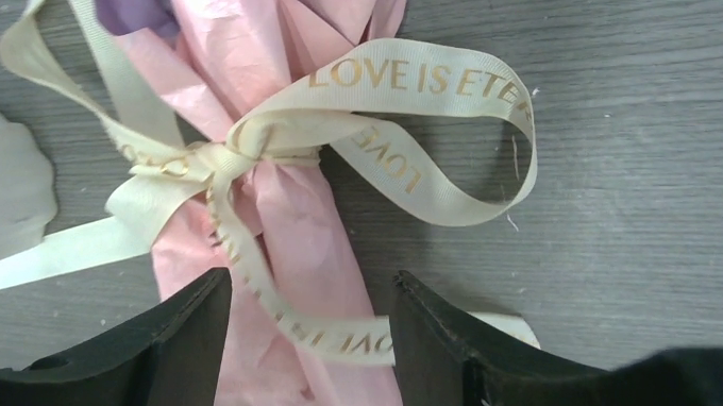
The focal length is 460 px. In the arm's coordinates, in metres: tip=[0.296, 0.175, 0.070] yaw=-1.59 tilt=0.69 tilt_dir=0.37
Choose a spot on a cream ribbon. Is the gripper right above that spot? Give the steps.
Cream ribbon: pixel (398, 75)
Spot straight below the gripper: (322, 262)
Offset right in the picture: about 0.024 m
Offset up in the picture: about 0.064 m
Picture right, in the arm's axes = (cos(yaw), sin(yaw)) = (cos(-1.59), sin(-1.59)) = (-0.019, -1.000)
Picture up, in the arm's axes = (-sin(yaw), cos(yaw)) = (1.000, -0.019)
Move = offset right * picture right + offset up * picture up = 0.024 * (-0.019, -1.000) + 0.064 * (1.000, -0.019) = (0.064, -0.025) m
New position = tip + move = (0.296, 0.175) + (0.064, -0.025) = (0.360, 0.150) m
Distance to move = sqrt(0.064^2 + (-0.025)^2) = 0.069 m
Lined up (within 0.02 m)? 0.069 >= 0.02, so no
